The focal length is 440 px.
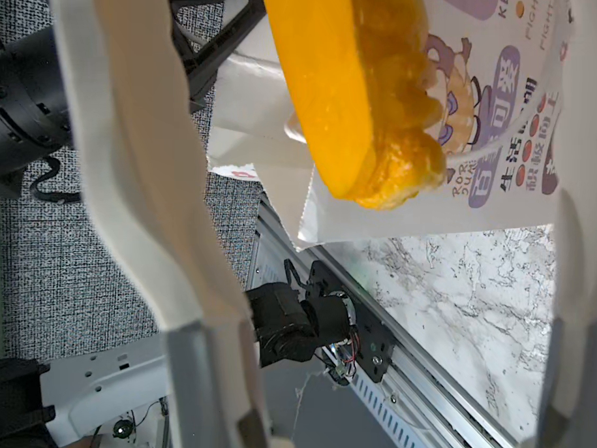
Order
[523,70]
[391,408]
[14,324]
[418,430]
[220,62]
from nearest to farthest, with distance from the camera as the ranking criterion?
[523,70], [220,62], [418,430], [391,408], [14,324]

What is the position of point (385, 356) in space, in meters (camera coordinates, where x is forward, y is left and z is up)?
(0.550, -0.113, -0.158)

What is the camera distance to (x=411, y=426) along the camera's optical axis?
51.7cm

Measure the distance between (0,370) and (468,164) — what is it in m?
0.447

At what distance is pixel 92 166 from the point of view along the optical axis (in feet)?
0.234

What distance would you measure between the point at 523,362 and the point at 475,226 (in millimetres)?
185

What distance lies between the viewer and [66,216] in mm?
743

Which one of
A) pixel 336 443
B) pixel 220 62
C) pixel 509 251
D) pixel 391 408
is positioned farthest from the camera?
pixel 336 443

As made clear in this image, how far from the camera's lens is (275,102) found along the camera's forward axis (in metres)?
0.286

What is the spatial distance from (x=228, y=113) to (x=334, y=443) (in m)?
0.542

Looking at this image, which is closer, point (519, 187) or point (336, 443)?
point (519, 187)

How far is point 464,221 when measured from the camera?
271 mm

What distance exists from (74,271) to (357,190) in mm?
743

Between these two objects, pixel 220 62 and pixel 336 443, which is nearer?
pixel 220 62

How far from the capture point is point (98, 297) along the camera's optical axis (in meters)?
0.818

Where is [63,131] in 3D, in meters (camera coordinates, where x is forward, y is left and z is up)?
(0.290, 0.127, 0.049)

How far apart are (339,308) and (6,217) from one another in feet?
1.531

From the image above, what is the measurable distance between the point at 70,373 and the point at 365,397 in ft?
1.093

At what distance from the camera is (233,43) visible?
0.281 metres

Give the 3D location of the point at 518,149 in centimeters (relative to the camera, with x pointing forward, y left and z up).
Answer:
(27.2, -14.9, 4.8)

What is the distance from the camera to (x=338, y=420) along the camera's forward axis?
0.653 metres

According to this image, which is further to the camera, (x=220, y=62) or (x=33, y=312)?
(x=33, y=312)

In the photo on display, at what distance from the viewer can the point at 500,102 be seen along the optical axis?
0.811 ft
